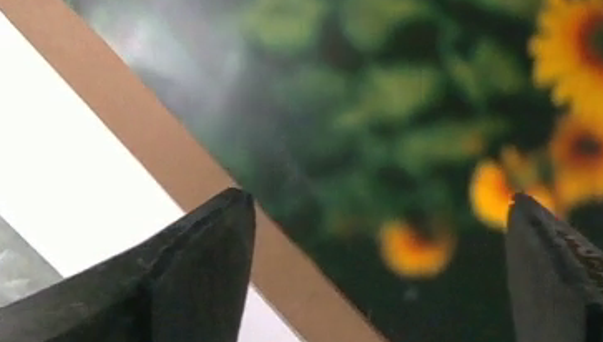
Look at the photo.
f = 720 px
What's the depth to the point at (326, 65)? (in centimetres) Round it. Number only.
23
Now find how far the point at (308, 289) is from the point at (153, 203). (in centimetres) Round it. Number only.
6
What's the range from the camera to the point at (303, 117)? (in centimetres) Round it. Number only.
23
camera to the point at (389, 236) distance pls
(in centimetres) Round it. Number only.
25
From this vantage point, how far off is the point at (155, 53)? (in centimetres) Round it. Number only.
23
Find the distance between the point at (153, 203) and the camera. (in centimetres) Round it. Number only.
25
